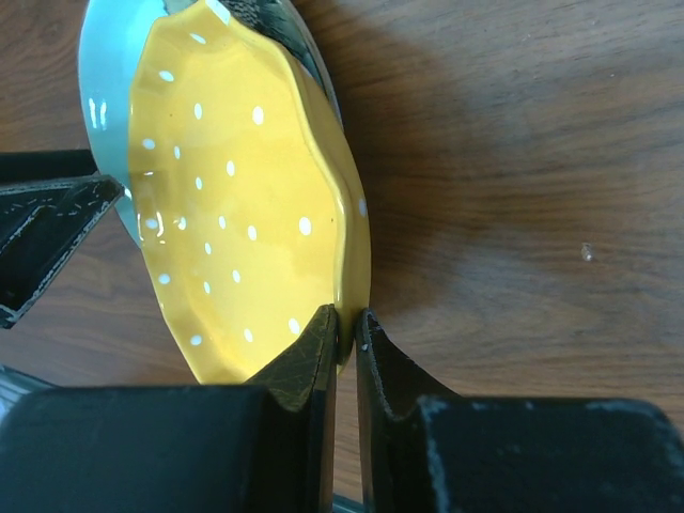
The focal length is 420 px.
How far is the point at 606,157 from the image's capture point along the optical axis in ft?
0.511

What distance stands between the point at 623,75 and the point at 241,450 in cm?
17.2

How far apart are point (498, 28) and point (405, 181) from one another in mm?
72

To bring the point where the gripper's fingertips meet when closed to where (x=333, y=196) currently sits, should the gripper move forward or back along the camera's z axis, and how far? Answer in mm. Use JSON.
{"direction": "back", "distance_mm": 20}

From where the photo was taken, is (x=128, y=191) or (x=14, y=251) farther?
(x=128, y=191)

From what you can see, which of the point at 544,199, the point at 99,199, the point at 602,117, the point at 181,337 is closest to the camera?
the point at 602,117

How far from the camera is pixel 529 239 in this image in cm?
18.1

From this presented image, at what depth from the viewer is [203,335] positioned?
0.833 feet

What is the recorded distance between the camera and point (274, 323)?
209mm

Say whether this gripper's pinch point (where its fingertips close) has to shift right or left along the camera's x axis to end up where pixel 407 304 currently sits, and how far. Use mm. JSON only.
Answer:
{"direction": "right", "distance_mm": 32}

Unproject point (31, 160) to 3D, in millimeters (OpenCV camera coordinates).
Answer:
(-202, -65, 263)

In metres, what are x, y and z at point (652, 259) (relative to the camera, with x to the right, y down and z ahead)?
(0.117, -0.002, 0.161)

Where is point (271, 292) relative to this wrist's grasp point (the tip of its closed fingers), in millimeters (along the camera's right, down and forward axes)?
(-36, -4, 53)

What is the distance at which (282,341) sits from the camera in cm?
20.6

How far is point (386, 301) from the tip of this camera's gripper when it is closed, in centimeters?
8.5

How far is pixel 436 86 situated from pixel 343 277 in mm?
97

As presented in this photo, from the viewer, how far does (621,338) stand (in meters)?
0.177

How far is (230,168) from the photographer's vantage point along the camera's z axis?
20.3cm

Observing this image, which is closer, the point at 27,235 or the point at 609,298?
the point at 609,298

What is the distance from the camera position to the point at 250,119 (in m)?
0.184

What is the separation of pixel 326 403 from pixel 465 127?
0.143 m

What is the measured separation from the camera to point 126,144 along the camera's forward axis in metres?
0.256

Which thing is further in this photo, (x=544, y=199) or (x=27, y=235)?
(x=27, y=235)

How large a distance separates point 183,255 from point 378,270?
4.71 inches

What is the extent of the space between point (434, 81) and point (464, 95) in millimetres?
14

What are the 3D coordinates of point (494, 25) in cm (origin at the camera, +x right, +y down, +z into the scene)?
(5.5, -9.0, 15.8)

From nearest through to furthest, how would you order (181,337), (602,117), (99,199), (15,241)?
(602,117), (15,241), (99,199), (181,337)
